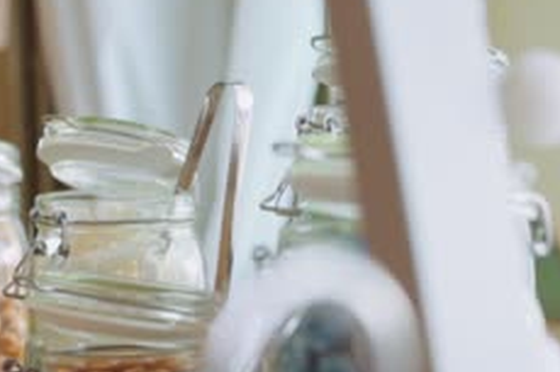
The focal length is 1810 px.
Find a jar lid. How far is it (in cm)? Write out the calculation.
Location: (122, 307)
Endpoints: (30, 295), (213, 317)
Span in pixels = √((213 − 30)² + (317 − 295)²) = 184 px
True span ≈ 9.2 cm
Distance = focal length × true span ÷ span in pixels = 1810 × 9.2 ÷ 184 = 90.5 cm
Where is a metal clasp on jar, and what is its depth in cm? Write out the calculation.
Location: (40, 246)
Endpoints: (10, 297), (64, 212)
Span in pixels = √((64 − 10)² + (297 − 212)²) = 101 px
True span ≈ 5.8 cm
Distance = focal length × true span ÷ span in pixels = 1810 × 5.8 ÷ 101 = 103.9 cm
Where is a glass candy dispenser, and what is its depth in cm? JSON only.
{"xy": [332, 348], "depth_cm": 75.8}
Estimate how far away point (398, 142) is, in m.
0.68
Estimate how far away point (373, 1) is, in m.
0.68
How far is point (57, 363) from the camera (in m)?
0.93
